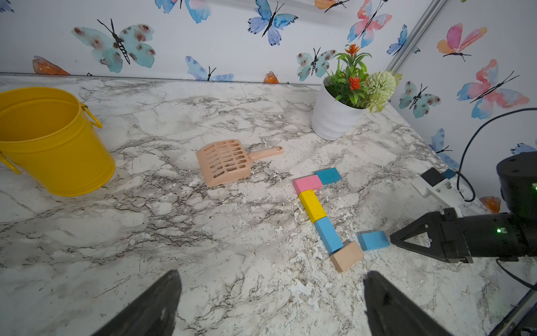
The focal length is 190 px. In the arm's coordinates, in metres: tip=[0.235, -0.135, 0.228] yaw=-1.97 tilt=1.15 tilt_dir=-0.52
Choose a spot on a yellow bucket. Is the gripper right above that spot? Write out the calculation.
Yellow bucket: pixel (51, 142)
Spot straight below the gripper: (232, 311)
Offset right in the image ~ -0.245 m
Offset up in the image ~ 0.149 m
Image right, in the arm's axes = (cos(yaw), sin(yaw)) = (cos(-1.97), sin(-1.97)) = (-0.389, -0.921)
Image up, in the arm's axes = (-sin(yaw), cos(yaw)) = (0.921, -0.389)
Move = offset right * image right + offset up * image up = -0.245 * (-0.389, -0.921) + 0.149 * (0.921, -0.389) = (0.233, 0.168) m
New position = tip + move = (0.235, -0.135) + (0.233, 0.168) = (0.468, 0.033) m
Distance to move = sqrt(0.233**2 + 0.168**2) = 0.287 m
Lined up (within 0.02 m)? 0.287 >= 0.02, so no
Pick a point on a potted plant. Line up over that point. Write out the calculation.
Potted plant: pixel (353, 92)
Spot straight below the gripper: (232, 311)
Offset right in the image ~ 0.206 m
Offset up in the image ~ 0.363 m
Image right, in the arm's axes = (cos(yaw), sin(yaw)) = (cos(-1.97), sin(-1.97)) = (-0.389, -0.921)
Image up, in the arm's axes = (-sin(yaw), cos(yaw)) = (0.921, -0.389)
Move = offset right * image right + offset up * image up = 0.206 * (-0.389, -0.921) + 0.363 * (0.921, -0.389) = (0.254, -0.331) m
New position = tip + move = (0.235, -0.135) + (0.254, -0.331) = (0.489, -0.466) m
Distance to move = sqrt(0.254**2 + (-0.331)**2) = 0.417 m
Already lined up (within 0.02 m)? 0.417 >= 0.02, so no
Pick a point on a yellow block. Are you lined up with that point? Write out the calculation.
Yellow block: pixel (312, 204)
Spot straight below the gripper: (232, 311)
Offset right in the image ~ 0.136 m
Offset up in the image ~ 0.162 m
Image right, in the arm's axes = (cos(yaw), sin(yaw)) = (cos(-1.97), sin(-1.97)) = (-0.389, -0.921)
Image up, in the arm's axes = (-sin(yaw), cos(yaw)) = (0.921, -0.389)
Move = offset right * image right + offset up * image up = 0.136 * (-0.389, -0.921) + 0.162 * (0.921, -0.389) = (0.096, -0.188) m
New position = tip + move = (0.235, -0.135) + (0.096, -0.188) = (0.331, -0.323) m
Distance to move = sqrt(0.096**2 + (-0.188)**2) = 0.211 m
Lined up (within 0.02 m)? 0.211 >= 0.02, so no
